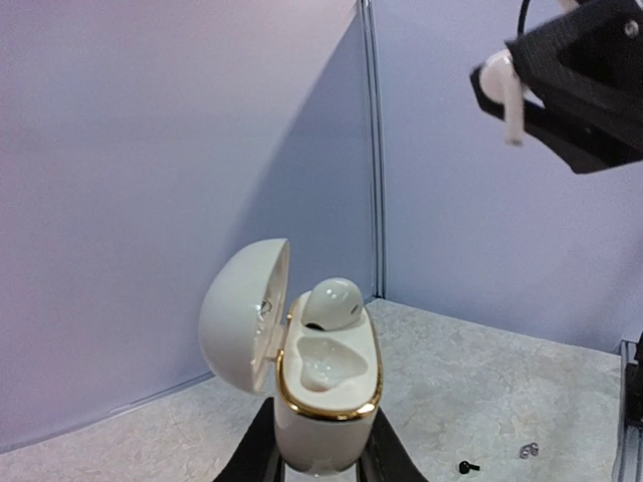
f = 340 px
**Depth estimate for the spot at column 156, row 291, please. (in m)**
The camera is 0.582 meters from the spot at column 156, row 291.

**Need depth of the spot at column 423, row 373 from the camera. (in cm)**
About 61.8 centimeters.

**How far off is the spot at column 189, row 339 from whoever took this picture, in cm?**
63.6 centimeters from the camera.

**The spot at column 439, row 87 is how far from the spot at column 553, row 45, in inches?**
33.4 inches

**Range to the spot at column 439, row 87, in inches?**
Around 31.9 inches.

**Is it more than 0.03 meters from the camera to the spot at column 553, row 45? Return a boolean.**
true

